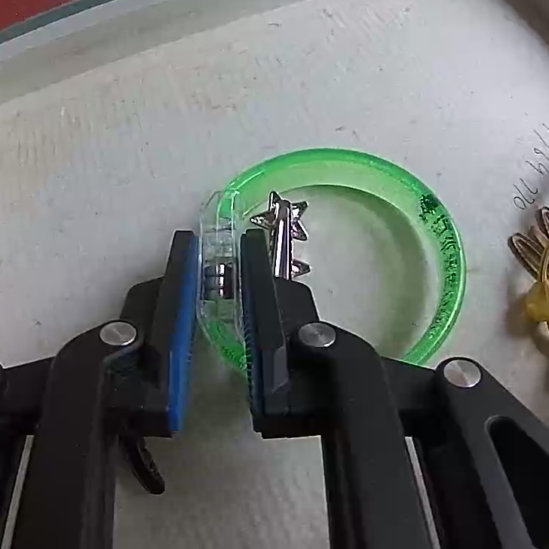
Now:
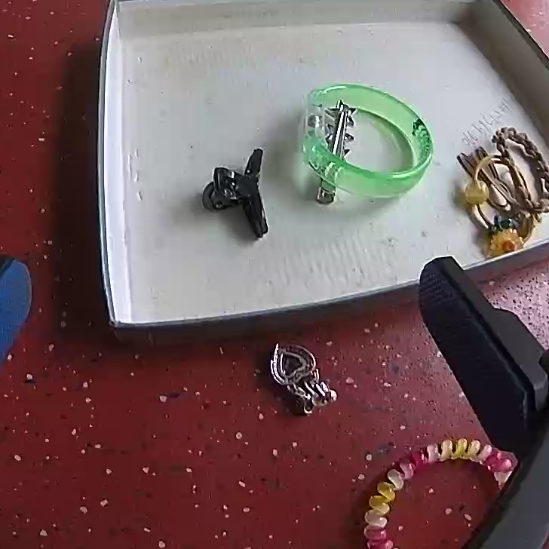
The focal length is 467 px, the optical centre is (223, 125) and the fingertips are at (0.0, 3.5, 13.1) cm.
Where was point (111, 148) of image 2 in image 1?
out of view
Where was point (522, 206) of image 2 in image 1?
out of view
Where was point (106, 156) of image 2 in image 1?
out of view
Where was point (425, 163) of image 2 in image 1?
[457, 298]
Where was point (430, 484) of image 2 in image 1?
out of view
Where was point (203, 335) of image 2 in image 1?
out of view
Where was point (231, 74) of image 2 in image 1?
[97, 157]
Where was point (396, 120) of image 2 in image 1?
[385, 193]
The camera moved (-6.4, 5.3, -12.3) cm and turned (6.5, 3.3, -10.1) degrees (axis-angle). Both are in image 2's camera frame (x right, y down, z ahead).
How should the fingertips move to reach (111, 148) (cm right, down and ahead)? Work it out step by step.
Match in image 1: out of view, so can't triangulate
Estimated depth ≈ 22.7 cm
Right of the camera = (x - centre x) × depth / focal length = (111 - 223) × 22.7 / 467 = -5.4 cm
Down from the camera = (y - centre y) × depth / focal length = (148 - 125) × 22.7 / 467 = 1.1 cm
From the fingertips = (right, down, depth) - fingertips = (-5.4, 1.1, 22.7) - (0.0, 3.5, 13.1) = (-5.4, -2.4, 9.6) cm
Between the fingers? no
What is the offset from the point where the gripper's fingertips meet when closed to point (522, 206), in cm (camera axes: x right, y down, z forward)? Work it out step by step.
Match in image 1: out of view, so can't triangulate
Estimated depth ≈ 22.0 cm
Right of the camera ≈ 16.8 cm
Down from the camera ≈ 4.5 cm
From the fingertips = (right, down, depth) - fingertips = (16.8, 4.5, 22.0) - (0.0, 3.5, 13.1) = (16.8, 1.0, 8.9) cm
Between the fingers? no
